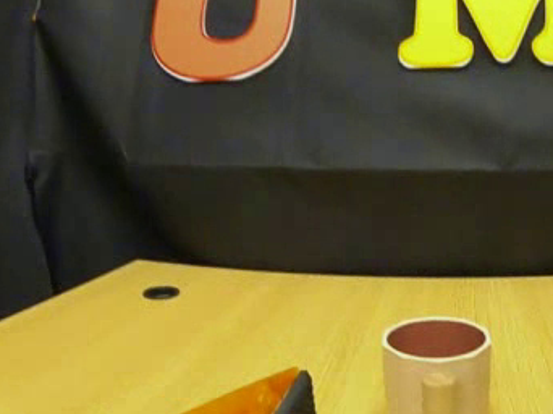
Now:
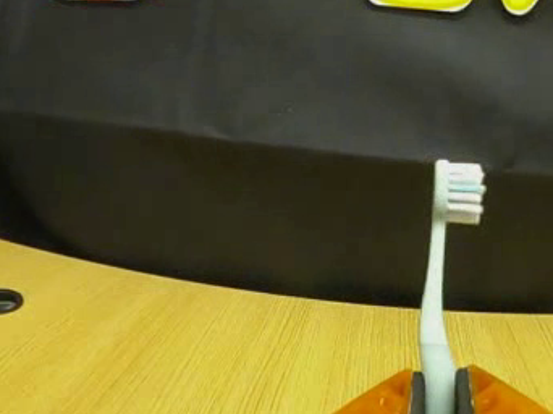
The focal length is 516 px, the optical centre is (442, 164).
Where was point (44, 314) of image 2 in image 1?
[192, 302]
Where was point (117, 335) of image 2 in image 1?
[252, 300]
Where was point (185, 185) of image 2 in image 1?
[292, 201]
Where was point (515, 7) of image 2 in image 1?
[501, 57]
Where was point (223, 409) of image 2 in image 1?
[330, 329]
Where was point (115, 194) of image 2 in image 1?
[240, 213]
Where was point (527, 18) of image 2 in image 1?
[511, 64]
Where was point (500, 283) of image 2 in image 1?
[519, 253]
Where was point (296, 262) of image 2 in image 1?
[374, 248]
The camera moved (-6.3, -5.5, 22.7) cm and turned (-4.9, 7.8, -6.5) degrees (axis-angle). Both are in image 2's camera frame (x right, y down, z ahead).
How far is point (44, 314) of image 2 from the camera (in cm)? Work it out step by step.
In image 1: (192, 302)
Lens distortion: too large to triangulate
Depth by eye ≈ 35.1 cm
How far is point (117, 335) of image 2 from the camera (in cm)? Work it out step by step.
In image 1: (252, 300)
Lens distortion: too large to triangulate
Depth by eye ≈ 36.0 cm
